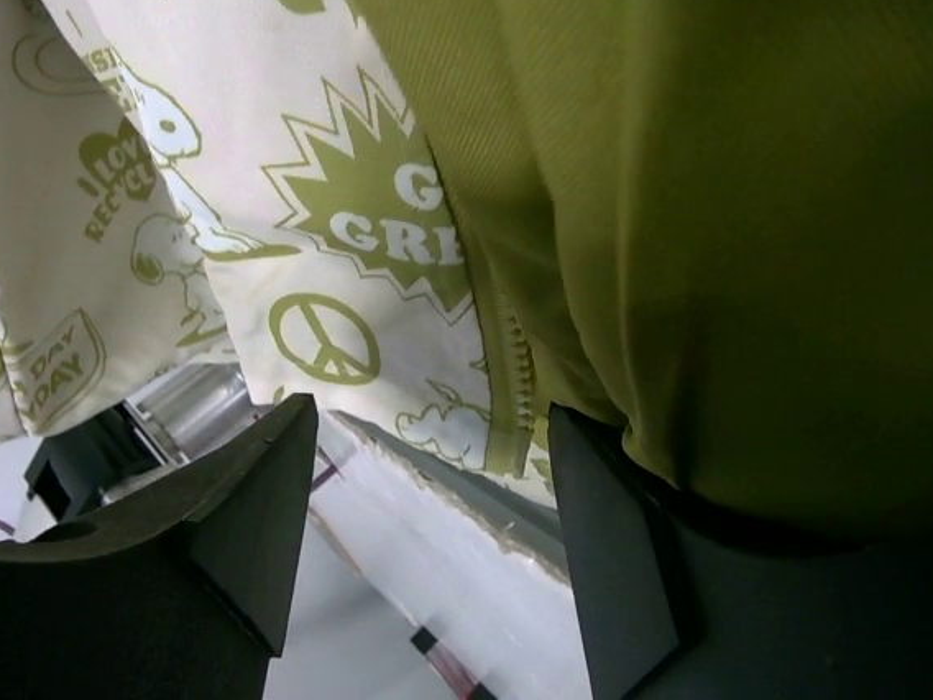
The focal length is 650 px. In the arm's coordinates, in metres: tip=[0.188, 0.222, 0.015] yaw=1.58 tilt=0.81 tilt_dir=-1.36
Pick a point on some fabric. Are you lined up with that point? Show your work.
Fabric: pixel (685, 115)
Going straight down, the gripper lands at: (447, 393)
Error right in the image ≈ 0.025 m
Error up in the image ≈ 0.092 m
Image right, in the arm's axes = (cos(yaw), sin(yaw)) = (cos(1.58), sin(1.58)) = (-0.009, 1.000)
Image up, in the arm's axes = (-sin(yaw), cos(yaw)) = (-1.000, -0.009)
Move = error right × image right + error up × image up = 0.025 × (-0.009, 1.000) + 0.092 × (-1.000, -0.009) = (-0.092, 0.024) m
Target = tip + move = (0.188, 0.222) + (-0.092, 0.024) = (0.096, 0.246) m
Length of the move = √((-0.092)² + 0.024²) = 0.095 m
Lined up (within 0.02 m)? 0.095 ≥ 0.02, so no
